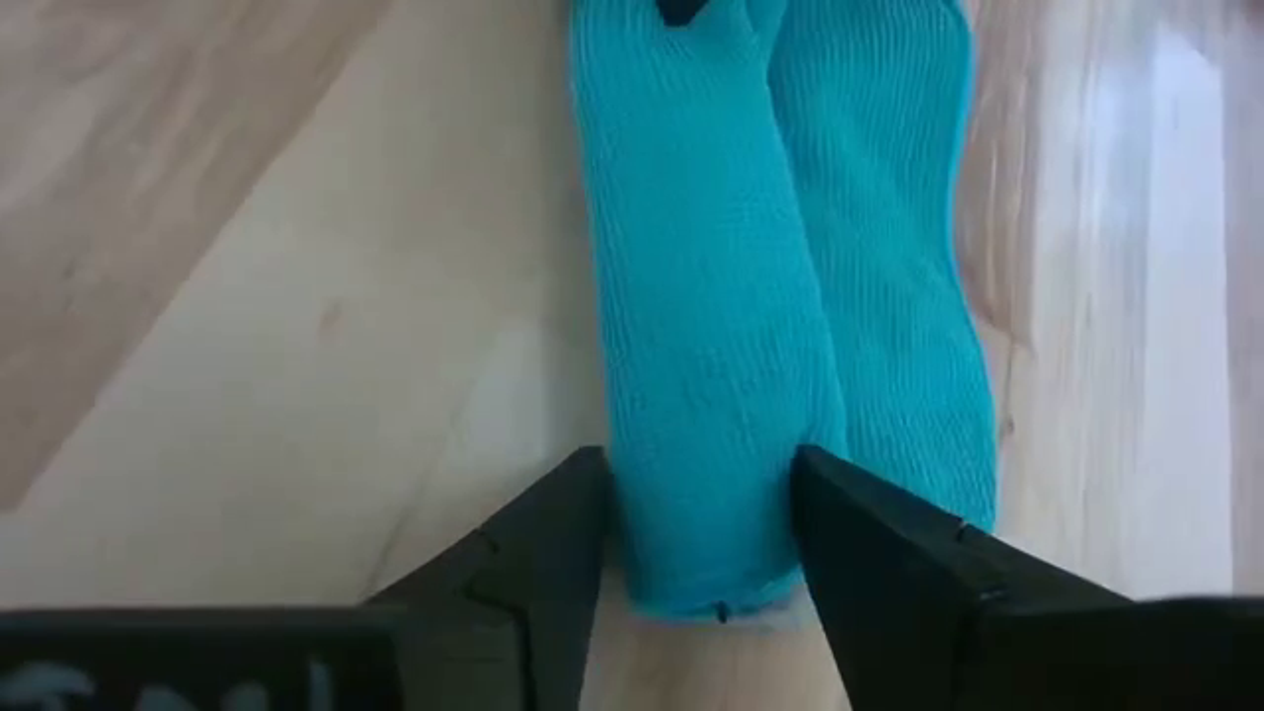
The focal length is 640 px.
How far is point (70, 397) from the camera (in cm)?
8.8
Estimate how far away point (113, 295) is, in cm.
9.3
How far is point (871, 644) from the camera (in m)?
0.08
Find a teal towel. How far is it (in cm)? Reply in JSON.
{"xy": [721, 382], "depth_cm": 10.5}
